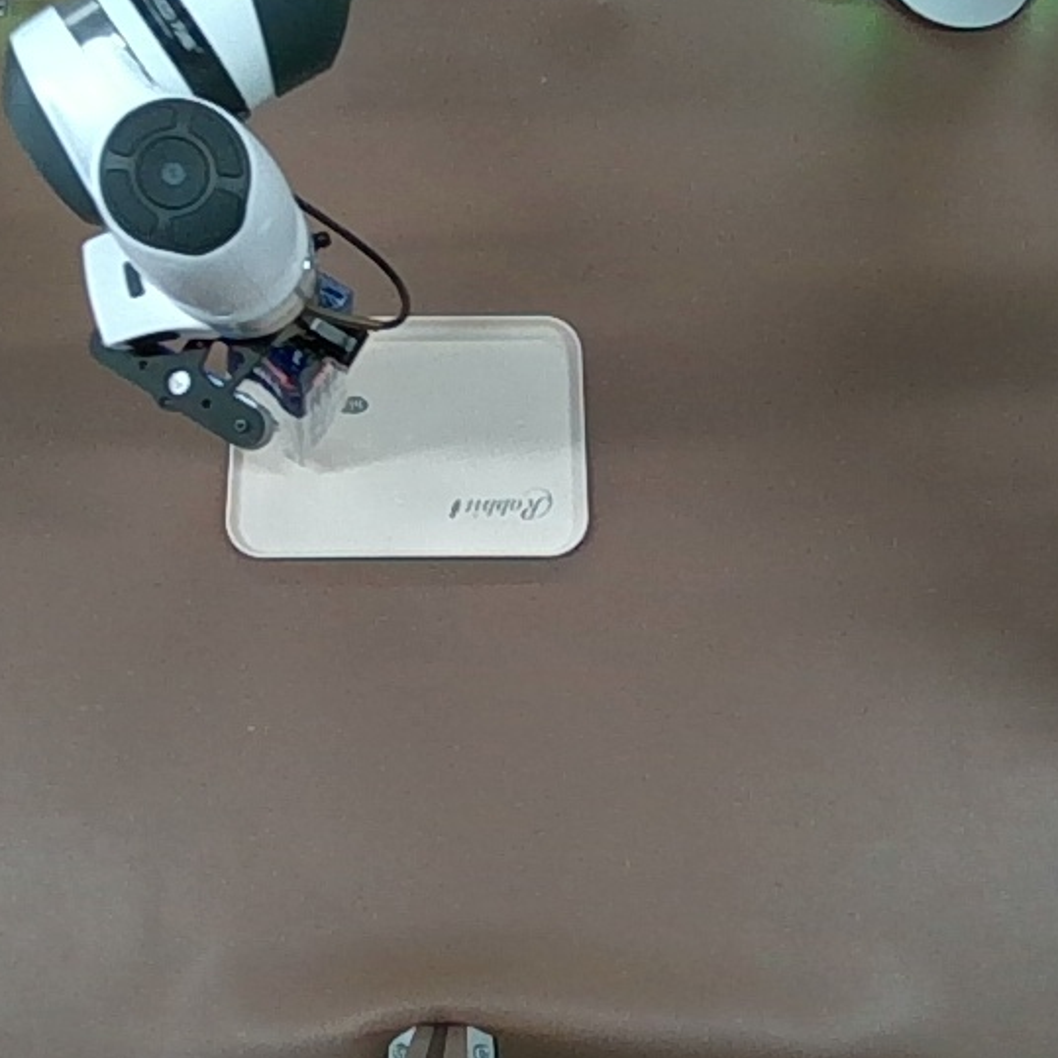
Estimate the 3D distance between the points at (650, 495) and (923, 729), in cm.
28.4
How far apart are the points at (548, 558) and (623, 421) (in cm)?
14.2
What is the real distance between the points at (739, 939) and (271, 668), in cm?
41.8
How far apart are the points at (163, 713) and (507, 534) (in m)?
0.32
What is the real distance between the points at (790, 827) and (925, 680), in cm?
16.6
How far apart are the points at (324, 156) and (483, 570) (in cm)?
43.0
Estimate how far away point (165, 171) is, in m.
0.56
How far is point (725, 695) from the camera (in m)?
1.05
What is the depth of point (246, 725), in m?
1.04
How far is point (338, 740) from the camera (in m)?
1.04
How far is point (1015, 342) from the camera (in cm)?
114.5
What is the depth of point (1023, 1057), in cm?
94.8
